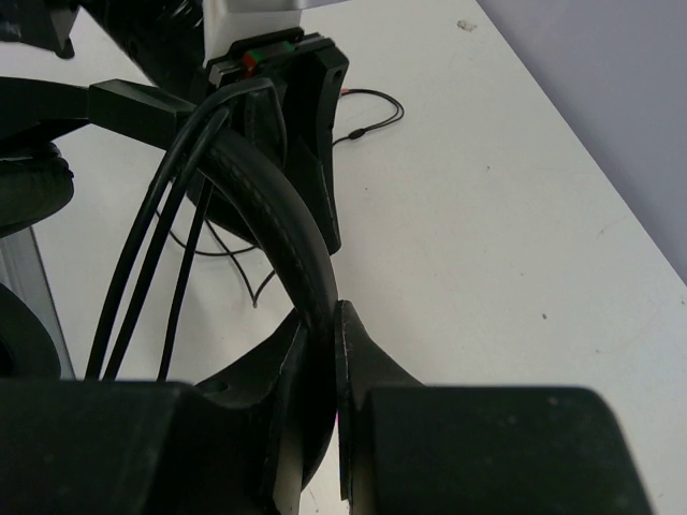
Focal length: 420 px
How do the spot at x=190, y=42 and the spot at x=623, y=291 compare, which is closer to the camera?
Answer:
the spot at x=190, y=42
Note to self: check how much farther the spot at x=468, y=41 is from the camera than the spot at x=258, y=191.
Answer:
54.3 cm
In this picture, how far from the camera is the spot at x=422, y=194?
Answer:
53.2 cm
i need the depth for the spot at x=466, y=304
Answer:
48.7 cm
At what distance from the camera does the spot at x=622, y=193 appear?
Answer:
59.6 cm
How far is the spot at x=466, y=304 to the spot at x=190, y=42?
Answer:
38.6 cm
